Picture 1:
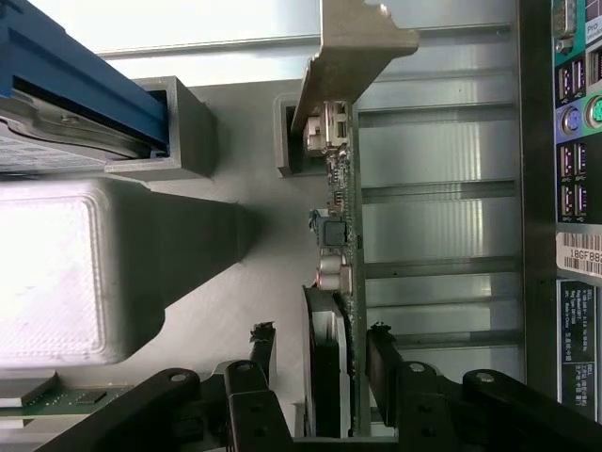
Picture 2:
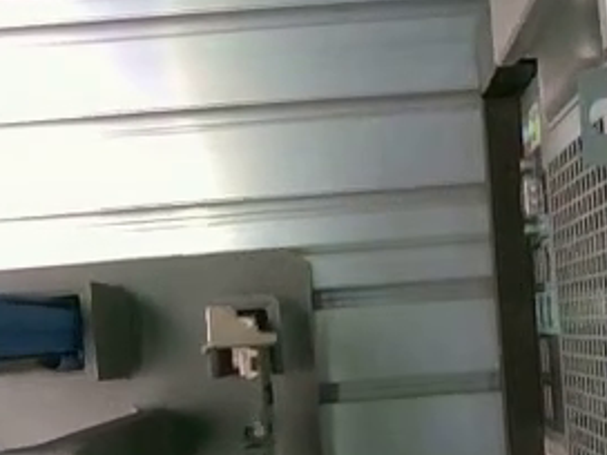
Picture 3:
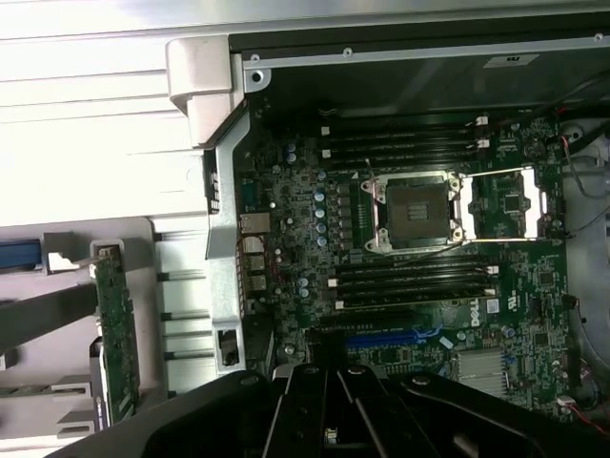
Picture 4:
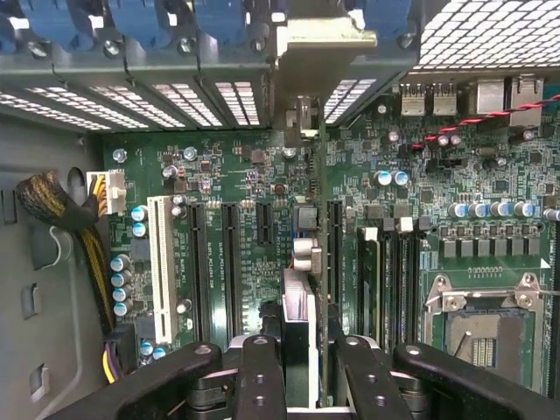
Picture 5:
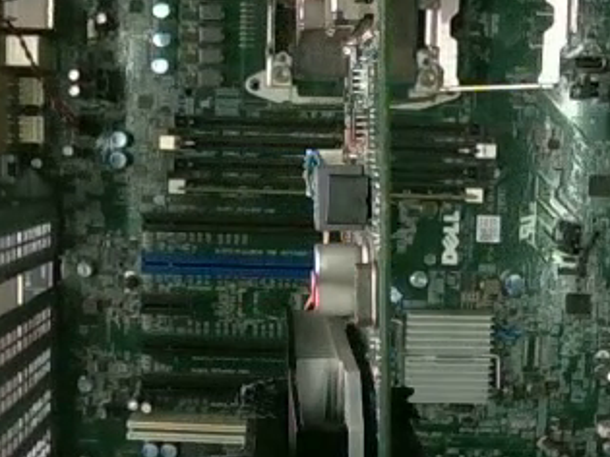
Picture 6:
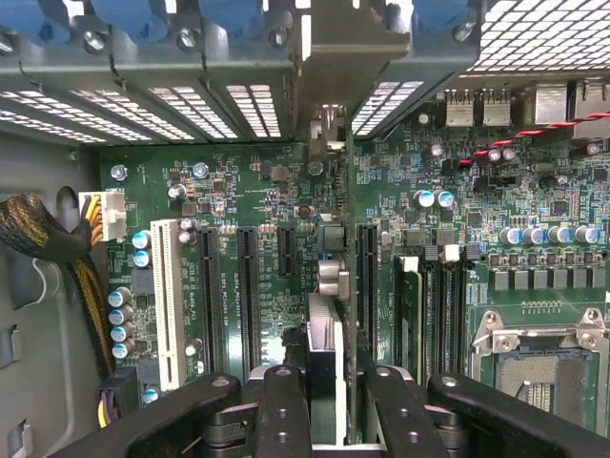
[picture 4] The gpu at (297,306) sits 12.5 centimetres from the camera.
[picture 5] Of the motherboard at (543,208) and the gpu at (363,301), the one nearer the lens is the gpu.
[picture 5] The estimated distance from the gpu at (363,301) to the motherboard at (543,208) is 25.5 centimetres.
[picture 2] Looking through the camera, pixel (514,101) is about 35.6 centimetres away.
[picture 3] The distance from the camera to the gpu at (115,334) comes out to 30.7 centimetres.
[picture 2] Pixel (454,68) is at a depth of 37.5 centimetres.
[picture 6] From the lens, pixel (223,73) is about 8.9 centimetres away.
